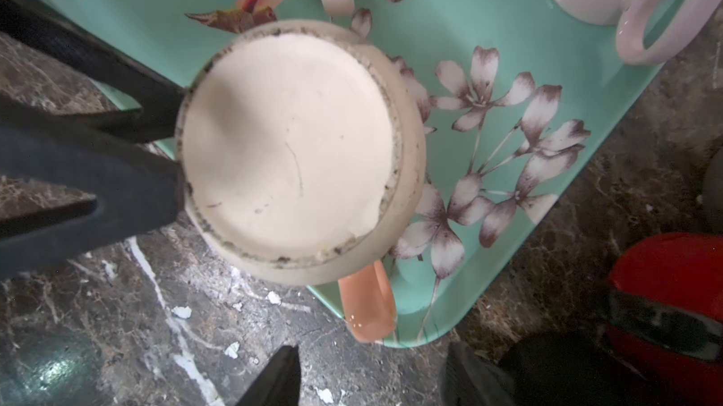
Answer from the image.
Query: To push the teal floral tray at pixel (521, 84) off the farther of the photo's left and right edges, which side of it do I poke, left or right?
Result: right
Query: Say someone nudges the teal floral tray at pixel (521, 84) straight toward the middle of the picture. Would it slide right or left?
Result: left
